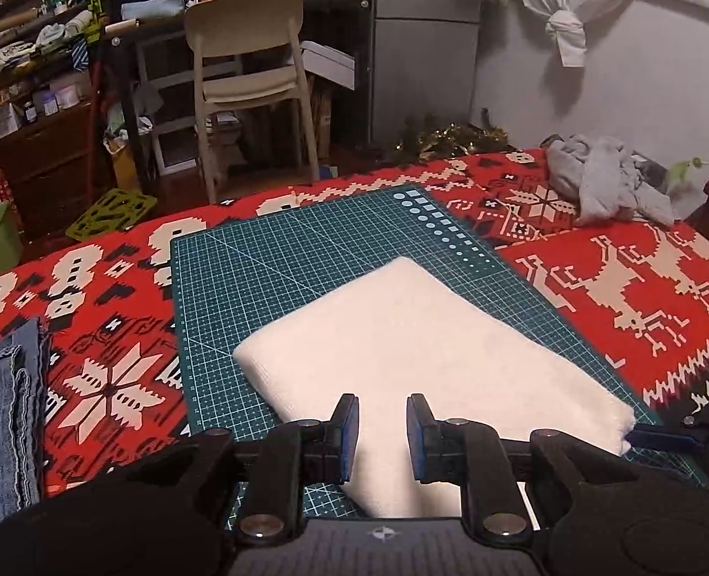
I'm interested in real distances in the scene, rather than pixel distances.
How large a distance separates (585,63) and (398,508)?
5.211 ft

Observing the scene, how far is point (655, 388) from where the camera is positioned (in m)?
0.255

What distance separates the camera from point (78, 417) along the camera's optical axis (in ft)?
0.820

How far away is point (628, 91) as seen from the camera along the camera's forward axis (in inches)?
41.80

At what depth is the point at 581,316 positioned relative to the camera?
31.9 cm

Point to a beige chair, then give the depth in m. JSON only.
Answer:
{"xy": [246, 83], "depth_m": 1.229}

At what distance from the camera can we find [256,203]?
480 mm

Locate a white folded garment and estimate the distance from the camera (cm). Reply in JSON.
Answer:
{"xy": [413, 342], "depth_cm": 23.5}

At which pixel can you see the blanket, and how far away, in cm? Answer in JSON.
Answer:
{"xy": [633, 276], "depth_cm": 35.8}

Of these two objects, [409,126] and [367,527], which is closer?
[367,527]

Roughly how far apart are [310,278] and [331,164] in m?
1.437

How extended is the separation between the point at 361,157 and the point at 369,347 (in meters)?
1.589

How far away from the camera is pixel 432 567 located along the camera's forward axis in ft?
0.159

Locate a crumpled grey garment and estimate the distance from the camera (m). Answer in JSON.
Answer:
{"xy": [606, 182], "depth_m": 0.424}

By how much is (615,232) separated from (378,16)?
1365mm

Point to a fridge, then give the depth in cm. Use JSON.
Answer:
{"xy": [423, 33], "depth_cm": 144.1}

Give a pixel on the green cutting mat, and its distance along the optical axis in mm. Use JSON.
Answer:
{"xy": [273, 266], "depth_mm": 379}

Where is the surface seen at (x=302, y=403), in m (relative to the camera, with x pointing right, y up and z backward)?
(-0.029, -0.064, -0.223)

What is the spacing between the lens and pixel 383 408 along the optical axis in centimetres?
21.5

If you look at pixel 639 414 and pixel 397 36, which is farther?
pixel 397 36

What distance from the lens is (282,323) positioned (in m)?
0.264

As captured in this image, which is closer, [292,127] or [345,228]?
[345,228]

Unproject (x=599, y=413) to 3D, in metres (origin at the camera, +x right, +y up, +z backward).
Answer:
(0.139, -0.071, -0.198)
